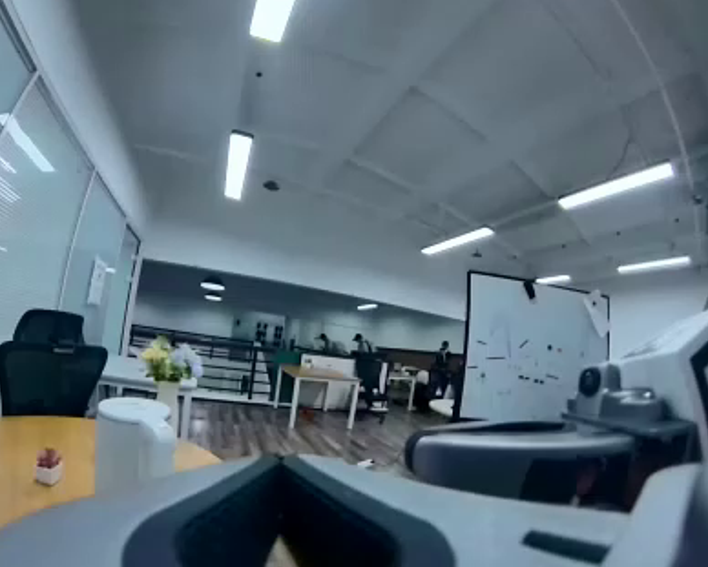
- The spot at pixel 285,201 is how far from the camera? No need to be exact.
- 171 inches.
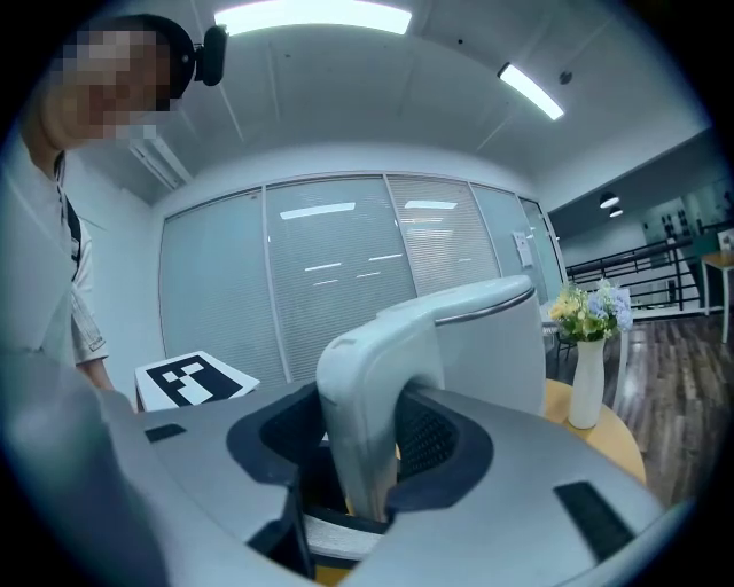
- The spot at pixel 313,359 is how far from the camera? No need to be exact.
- 44 inches.
